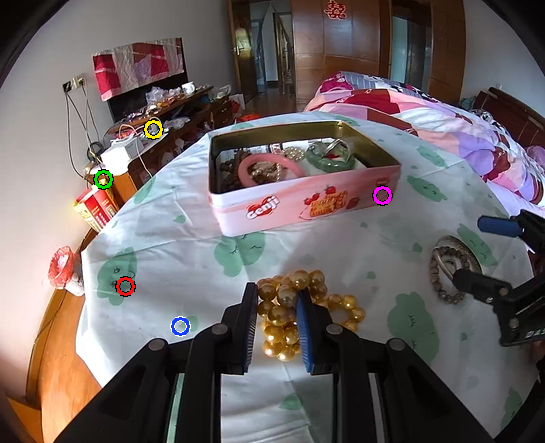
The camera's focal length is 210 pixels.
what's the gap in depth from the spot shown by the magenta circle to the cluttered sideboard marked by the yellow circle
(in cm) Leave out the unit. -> 77.1
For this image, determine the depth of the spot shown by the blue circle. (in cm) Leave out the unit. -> 12.4
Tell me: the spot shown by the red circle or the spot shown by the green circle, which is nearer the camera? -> spot shown by the red circle
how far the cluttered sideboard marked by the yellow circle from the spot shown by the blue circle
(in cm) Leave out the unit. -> 126.8
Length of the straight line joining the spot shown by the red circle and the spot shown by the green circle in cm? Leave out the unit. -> 121.4
